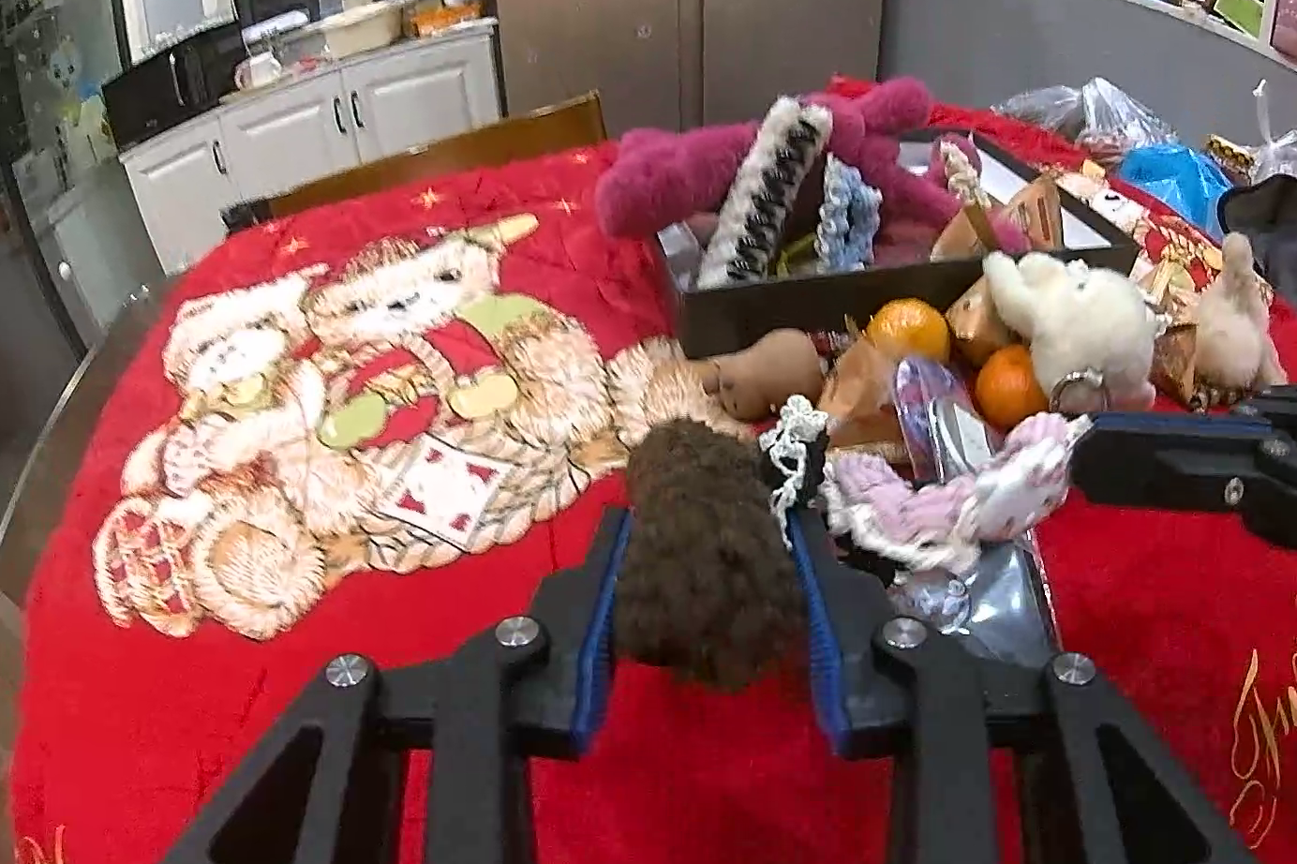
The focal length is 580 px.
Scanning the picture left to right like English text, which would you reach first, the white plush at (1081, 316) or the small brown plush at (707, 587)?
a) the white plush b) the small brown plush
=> b
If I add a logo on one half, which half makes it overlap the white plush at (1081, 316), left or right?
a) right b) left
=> a
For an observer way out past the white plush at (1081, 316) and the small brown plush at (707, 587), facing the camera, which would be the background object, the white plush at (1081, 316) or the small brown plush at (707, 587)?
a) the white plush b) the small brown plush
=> b
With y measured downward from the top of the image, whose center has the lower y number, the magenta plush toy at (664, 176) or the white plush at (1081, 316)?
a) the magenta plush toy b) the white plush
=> a
